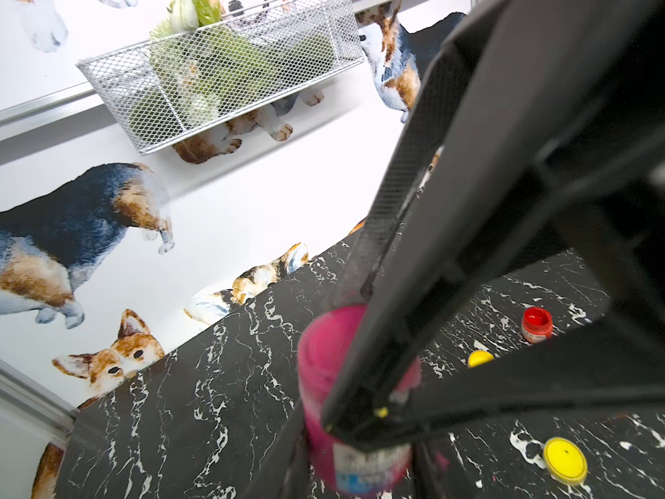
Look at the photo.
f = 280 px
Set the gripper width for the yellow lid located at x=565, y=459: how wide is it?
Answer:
3 centimetres
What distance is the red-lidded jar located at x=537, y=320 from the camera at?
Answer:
36 centimetres
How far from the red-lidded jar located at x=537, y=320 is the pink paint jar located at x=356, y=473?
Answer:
36 centimetres
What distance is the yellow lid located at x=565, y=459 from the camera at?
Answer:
26 centimetres
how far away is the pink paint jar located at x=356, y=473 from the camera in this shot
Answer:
7 centimetres
